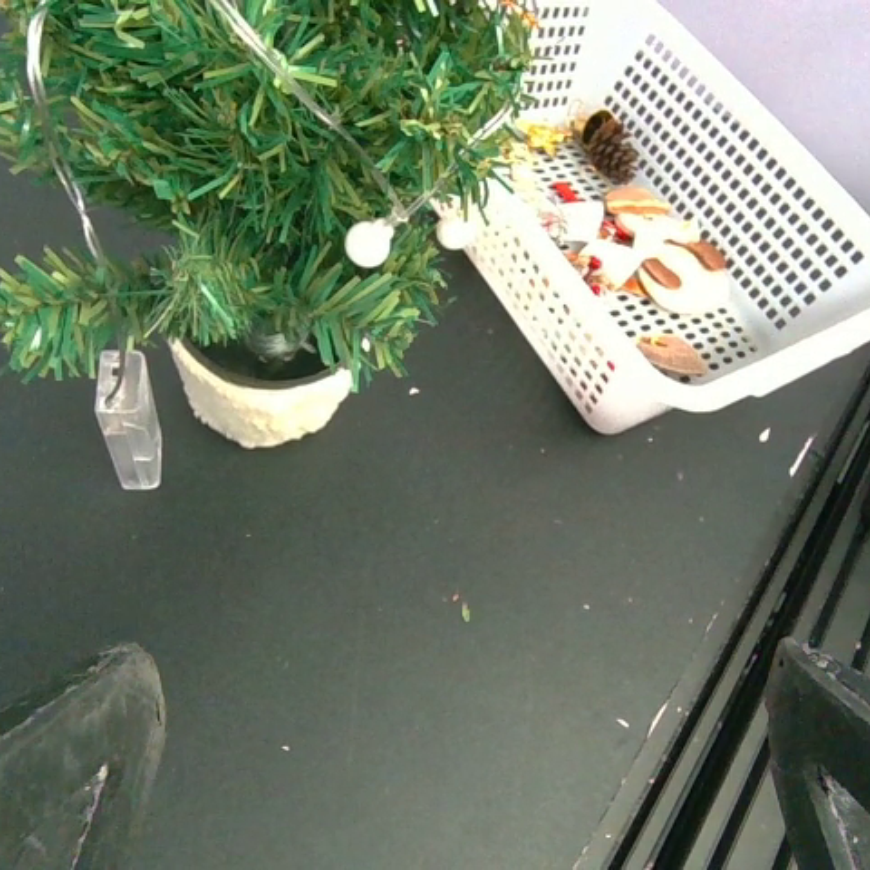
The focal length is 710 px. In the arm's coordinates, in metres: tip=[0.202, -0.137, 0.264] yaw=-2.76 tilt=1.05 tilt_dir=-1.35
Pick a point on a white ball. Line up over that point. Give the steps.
White ball: at (367, 240)
Spot straight below the gripper: (308, 833)
Offset right in the image: about -0.017 m, ignoring height (the point only appears right of the landing spot because of the viewpoint)
Offset up in the image: about 0.163 m
Image right, in the arm's axes = (cos(yaw), sin(yaw)) = (cos(-2.76), sin(-2.76)) = (-0.928, -0.372)
Image up, in the arm's axes = (-sin(yaw), cos(yaw)) = (0.372, -0.928)
Move = offset right * image right + offset up * image up = -0.017 * (-0.928, -0.372) + 0.163 * (0.372, -0.928) = (0.076, -0.145) m
Target = tip + move = (0.202, -0.137) + (0.076, -0.145) = (0.278, -0.282) m
Distance to move = sqrt(0.076^2 + (-0.145)^2) = 0.164 m
Already lined up (within 0.02 m)? 0.164 >= 0.02, so no
